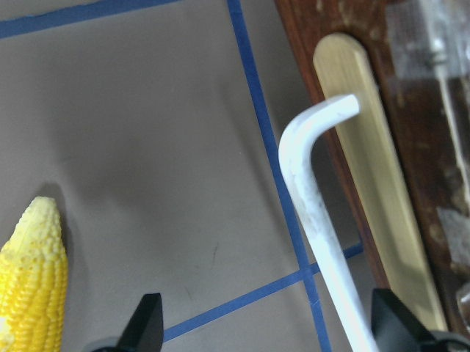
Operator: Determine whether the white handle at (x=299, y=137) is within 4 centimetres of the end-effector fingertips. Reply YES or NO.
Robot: NO
